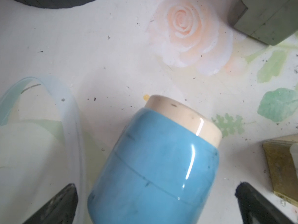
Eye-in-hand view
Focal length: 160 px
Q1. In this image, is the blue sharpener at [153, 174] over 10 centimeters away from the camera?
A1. no

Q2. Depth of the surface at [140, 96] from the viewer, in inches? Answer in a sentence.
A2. The distance from the camera to the surface at [140, 96] is 6.4 inches.

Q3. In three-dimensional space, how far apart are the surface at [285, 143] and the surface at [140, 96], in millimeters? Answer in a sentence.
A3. A straight line from the surface at [285, 143] to the surface at [140, 96] would be 131 millimeters long.

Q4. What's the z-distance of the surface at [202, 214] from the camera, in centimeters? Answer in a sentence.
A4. Along the camera's viewing axis, the surface at [202, 214] is 15.4 centimeters out.

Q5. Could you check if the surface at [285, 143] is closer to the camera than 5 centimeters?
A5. no

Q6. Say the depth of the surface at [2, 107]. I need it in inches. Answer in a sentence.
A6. The surface at [2, 107] lies at roughly 6.4 inches from the camera.

